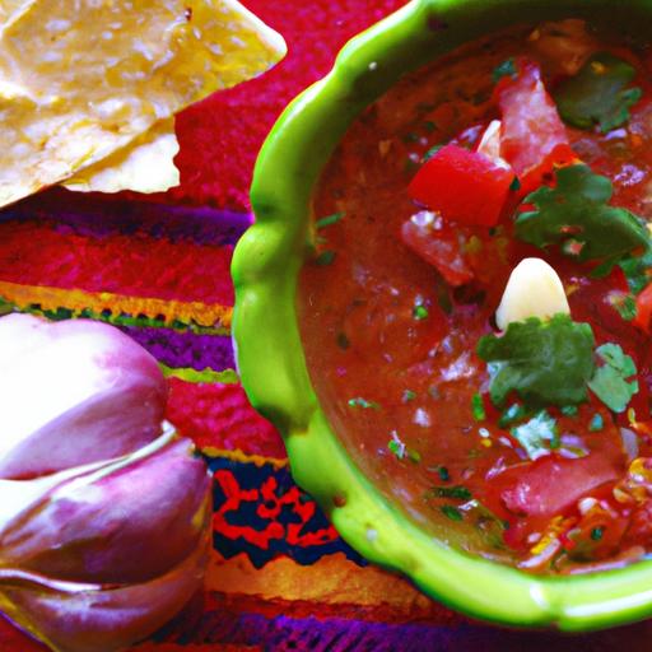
will need to grip the diced tomato chunk near (552,483), how wide is it
1.2 centimeters.
will need to grip the green herb garnish near (581,218), how wide is it
1.9 centimeters.
will need to grip the garlic clove near (531,293), how wide is it
1.6 centimeters.
Give me the range from the camera to the tortilla chip near (134,164).
36.7 centimeters.
How far does the green herb garnish near (581,218) sit from the garlic clove near (531,293)?
2.1 centimeters.
In the actual world, the diced tomato chunk near (552,483) is how far from the tortilla chip near (134,164)?
12.9 centimeters.
From the camera, how far is the garlic clove near (531,293)?
32.0 centimeters.
